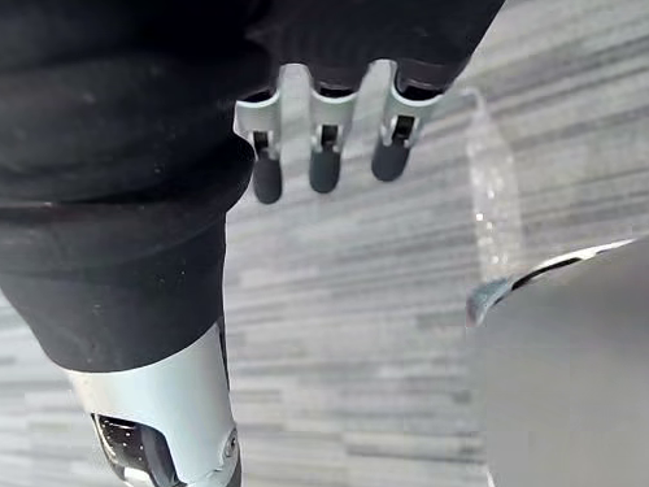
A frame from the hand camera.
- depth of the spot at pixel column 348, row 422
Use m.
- 0.614 metres
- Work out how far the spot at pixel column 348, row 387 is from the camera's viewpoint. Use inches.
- 24.4 inches
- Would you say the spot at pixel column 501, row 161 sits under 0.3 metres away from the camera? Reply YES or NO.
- NO
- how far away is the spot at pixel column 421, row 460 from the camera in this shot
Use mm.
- 563 millimetres
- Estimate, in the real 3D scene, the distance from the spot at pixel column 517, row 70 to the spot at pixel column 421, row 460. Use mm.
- 561 millimetres
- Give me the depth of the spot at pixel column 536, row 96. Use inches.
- 21.3 inches
